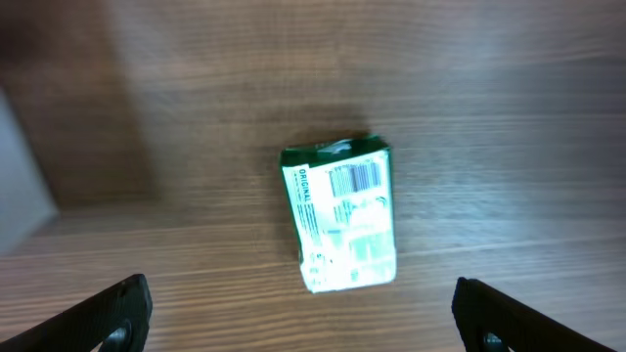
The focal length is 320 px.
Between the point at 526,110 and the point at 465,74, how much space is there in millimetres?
46

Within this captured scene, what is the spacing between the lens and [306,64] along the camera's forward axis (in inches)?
6.15

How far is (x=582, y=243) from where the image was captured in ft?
0.738

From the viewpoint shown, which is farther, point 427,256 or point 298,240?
point 427,256

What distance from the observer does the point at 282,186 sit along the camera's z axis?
7.25 inches

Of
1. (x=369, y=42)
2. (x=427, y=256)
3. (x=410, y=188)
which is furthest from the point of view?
(x=427, y=256)

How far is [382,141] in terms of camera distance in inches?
6.51

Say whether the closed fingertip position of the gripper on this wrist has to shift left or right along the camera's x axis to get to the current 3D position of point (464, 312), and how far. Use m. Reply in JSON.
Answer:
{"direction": "right", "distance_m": 0.045}

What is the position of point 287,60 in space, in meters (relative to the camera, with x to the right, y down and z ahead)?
(-0.011, -0.056, 0.154)

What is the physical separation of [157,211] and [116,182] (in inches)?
1.06

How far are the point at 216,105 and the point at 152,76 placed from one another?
3.2 cm

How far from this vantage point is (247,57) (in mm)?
152

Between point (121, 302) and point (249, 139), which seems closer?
point (121, 302)

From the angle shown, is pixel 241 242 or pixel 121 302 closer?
pixel 121 302

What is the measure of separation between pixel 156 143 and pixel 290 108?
7.3 cm

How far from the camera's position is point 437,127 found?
0.580 feet

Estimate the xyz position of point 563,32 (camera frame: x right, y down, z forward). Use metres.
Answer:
(0.129, -0.072, 0.160)

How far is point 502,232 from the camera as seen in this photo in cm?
21.3

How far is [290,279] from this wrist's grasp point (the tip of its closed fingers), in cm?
12.6

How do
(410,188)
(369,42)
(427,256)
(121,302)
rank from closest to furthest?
1. (121,302)
2. (369,42)
3. (410,188)
4. (427,256)

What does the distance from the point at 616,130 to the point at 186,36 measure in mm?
246

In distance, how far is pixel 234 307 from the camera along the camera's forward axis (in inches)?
8.75

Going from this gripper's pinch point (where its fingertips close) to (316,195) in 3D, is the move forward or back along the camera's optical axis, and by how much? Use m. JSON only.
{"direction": "forward", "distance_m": 0.061}

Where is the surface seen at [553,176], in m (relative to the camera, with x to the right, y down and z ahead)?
(0.153, 0.001, 0.198)

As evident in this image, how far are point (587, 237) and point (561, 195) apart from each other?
0.159ft

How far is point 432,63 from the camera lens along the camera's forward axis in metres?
0.161

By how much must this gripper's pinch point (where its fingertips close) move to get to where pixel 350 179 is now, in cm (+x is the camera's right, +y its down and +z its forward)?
(2.0, -3.3, 5.9)
